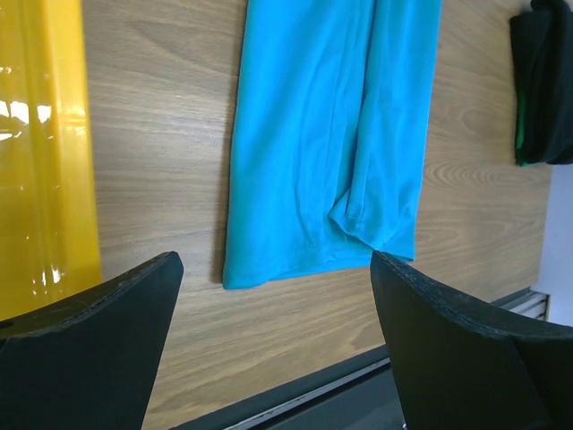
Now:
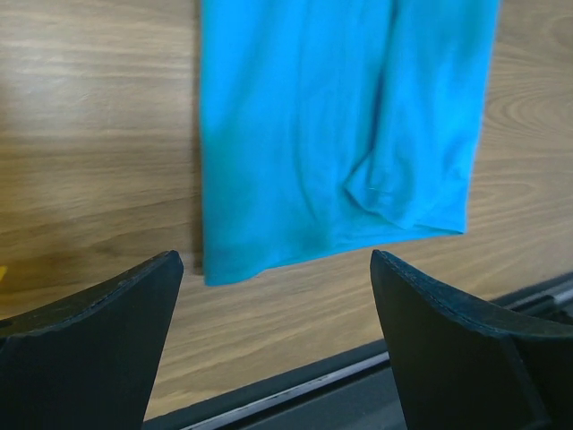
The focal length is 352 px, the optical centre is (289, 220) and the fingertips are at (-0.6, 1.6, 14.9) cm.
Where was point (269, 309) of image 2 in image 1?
[266, 327]
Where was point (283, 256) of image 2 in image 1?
[283, 269]
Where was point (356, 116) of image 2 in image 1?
[338, 162]
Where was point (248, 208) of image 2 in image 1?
[260, 229]
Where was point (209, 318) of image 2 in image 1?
[220, 334]
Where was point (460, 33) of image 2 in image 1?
[408, 108]
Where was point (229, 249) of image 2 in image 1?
[245, 258]
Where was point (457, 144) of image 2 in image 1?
[408, 189]
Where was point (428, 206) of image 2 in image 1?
[390, 233]
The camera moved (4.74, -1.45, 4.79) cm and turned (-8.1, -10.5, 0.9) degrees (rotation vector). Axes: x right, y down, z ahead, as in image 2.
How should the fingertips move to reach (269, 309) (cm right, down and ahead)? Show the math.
Match in image 1: (266, 327)
Lens distortion: small
With the camera's turn undone = (266, 327) rotated by (8.1, 10.5, -0.9) degrees = (332, 275)
Disparity in x = 332 - 269 = 63 px
Pixels from centre = 332 - 289 = 43 px
Depth = (focal length · move right - pixels from centre · move ahead) / disparity = (352 · 4.74 - 43 · 4.79) / 63 = (1668.48 - 205.97) / 63 = 1462.51 / 63 = 23.2 cm
Right of the camera = (x - centre x) · depth / focal length = (269 - 289) · 23.2 / 352 = -1.3 cm
Down from the camera = (y - centre y) · depth / focal length = (309 - 220) · 23.2 / 352 = 5.9 cm
Offset = (right, down, depth) - fingertips = (-1.3, 5.9, 23.2) - (-0.6, 1.6, 14.9) = (-0.7, 4.3, 8.3) cm
Would the fingertips close on that exact spot? no
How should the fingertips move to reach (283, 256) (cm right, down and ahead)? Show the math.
Match in image 1: (283, 269)
Lens distortion: small
With the camera's turn undone = (283, 269) rotated by (8.1, 10.5, -0.9) degrees = (348, 219)
Disparity in x = 348 - 283 = 65 px
Pixels from centre = 348 - 289 = 59 px
Depth = (focal length · move right - pixels from centre · move ahead) / disparity = (352 · 4.74 - 59 · 4.79) / 65 = (1668.48 - 282.61) / 65 = 1385.87 / 65 = 21.3 cm
Right of the camera = (x - centre x) · depth / focal length = (283 - 289) · 21.3 / 352 = -0.4 cm
Down from the camera = (y - centre y) · depth / focal length = (256 - 220) · 21.3 / 352 = 2.2 cm
Offset = (right, down, depth) - fingertips = (-0.4, 2.2, 21.3) - (-0.6, 1.6, 14.9) = (0.2, 0.6, 6.4) cm
Would the fingertips close on that exact spot? no
